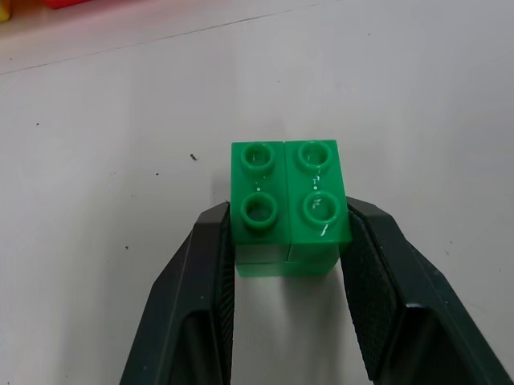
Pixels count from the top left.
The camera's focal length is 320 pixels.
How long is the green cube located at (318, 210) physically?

About 1.4 inches

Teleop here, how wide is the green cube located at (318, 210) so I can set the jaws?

About 0.6 inches

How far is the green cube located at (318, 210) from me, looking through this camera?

About 3.4 inches

